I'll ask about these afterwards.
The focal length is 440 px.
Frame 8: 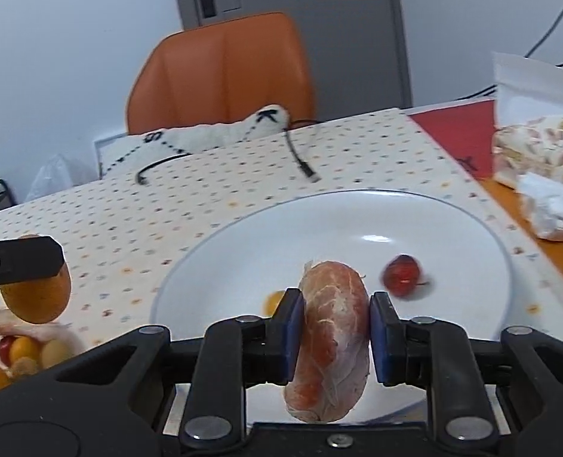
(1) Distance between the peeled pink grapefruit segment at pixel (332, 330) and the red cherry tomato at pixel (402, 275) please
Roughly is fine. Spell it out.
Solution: fourteen centimetres
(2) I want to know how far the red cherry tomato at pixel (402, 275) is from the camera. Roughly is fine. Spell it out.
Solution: twenty-six centimetres
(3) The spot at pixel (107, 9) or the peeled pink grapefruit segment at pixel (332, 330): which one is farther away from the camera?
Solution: the spot at pixel (107, 9)
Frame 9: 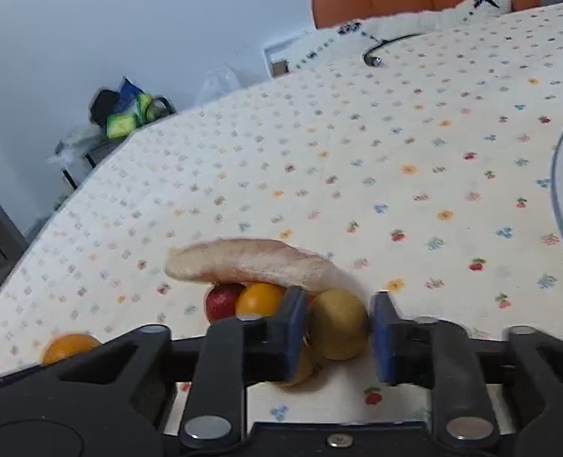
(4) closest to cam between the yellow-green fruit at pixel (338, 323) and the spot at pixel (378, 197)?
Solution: the yellow-green fruit at pixel (338, 323)
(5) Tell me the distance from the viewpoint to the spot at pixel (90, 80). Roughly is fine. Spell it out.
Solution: one hundred ninety-three centimetres
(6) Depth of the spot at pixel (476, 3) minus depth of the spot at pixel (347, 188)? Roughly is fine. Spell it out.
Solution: thirty-eight centimetres
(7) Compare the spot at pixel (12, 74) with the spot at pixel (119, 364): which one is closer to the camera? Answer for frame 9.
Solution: the spot at pixel (119, 364)
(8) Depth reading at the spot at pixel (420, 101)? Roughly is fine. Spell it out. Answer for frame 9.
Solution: thirty-two centimetres
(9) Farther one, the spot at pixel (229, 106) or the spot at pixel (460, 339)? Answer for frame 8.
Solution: the spot at pixel (229, 106)
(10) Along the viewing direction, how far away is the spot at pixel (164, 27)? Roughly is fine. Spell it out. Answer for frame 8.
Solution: one hundred sixty-two centimetres
